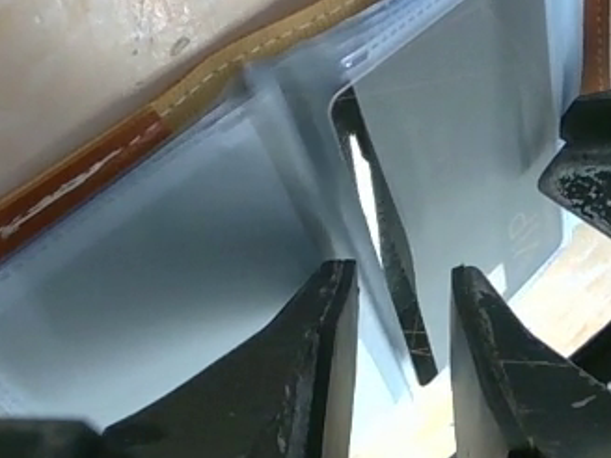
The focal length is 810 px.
<question>How far into the scene is the point at (x=496, y=41), counting from the camera? No need to be exact.</question>
<answer>roughly 6 inches</answer>
<question>Based on this photo, what's the distance between the point at (x=280, y=108) and the point at (x=496, y=41)? No need to be exact.</question>
<answer>roughly 2 inches</answer>
<question>am i right that the point at (x=159, y=373) is further from camera than the point at (x=587, y=2)</question>
<answer>no</answer>
